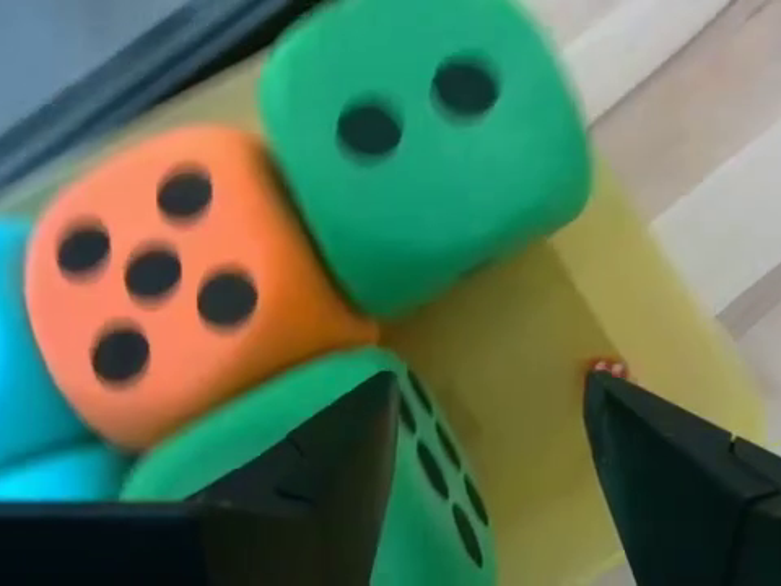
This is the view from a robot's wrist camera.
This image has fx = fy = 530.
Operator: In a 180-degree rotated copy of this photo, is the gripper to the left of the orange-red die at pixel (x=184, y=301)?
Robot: yes
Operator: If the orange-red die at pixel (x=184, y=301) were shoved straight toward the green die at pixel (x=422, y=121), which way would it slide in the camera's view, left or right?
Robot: right
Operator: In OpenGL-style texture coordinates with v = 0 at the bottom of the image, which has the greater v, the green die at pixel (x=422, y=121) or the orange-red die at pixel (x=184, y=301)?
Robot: the green die
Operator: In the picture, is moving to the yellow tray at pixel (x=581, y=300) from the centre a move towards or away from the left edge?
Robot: away from
